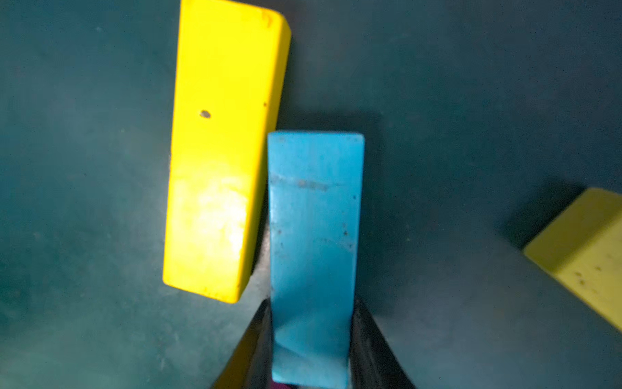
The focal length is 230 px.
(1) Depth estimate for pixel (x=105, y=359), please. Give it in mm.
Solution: 118 mm
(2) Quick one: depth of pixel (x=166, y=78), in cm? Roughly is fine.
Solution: 8 cm
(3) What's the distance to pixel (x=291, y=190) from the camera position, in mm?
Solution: 71 mm
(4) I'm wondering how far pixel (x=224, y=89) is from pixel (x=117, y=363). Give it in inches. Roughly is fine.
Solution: 6 in
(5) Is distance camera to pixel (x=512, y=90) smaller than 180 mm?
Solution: Yes
